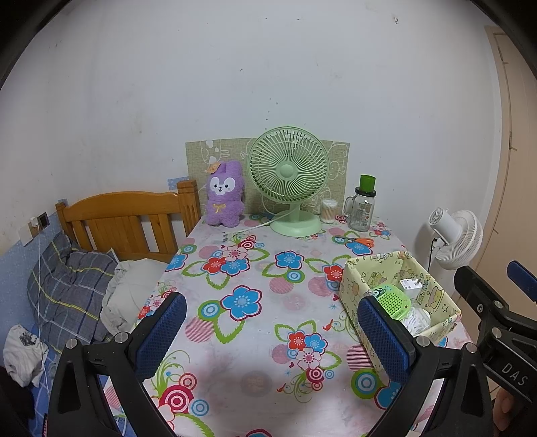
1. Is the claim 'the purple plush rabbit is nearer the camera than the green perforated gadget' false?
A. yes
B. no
A.
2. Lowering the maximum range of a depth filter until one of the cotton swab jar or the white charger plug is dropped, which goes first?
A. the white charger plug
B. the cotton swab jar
B.
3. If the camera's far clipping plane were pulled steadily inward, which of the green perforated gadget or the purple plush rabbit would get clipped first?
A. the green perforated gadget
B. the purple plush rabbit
B.
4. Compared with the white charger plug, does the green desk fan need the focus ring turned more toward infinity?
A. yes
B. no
A.
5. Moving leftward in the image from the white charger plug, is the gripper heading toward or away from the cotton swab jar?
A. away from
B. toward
B.
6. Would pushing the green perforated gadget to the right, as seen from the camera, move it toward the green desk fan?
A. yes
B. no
B.
